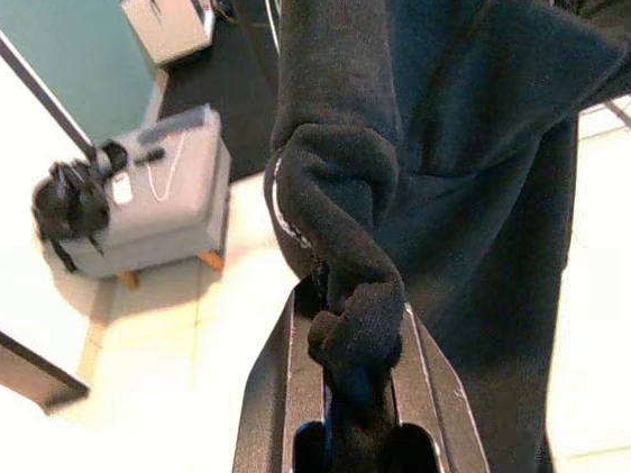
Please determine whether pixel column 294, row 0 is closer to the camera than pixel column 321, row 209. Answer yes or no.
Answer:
no
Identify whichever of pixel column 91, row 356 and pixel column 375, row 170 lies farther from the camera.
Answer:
pixel column 91, row 356
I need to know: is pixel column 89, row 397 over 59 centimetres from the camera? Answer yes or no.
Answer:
yes
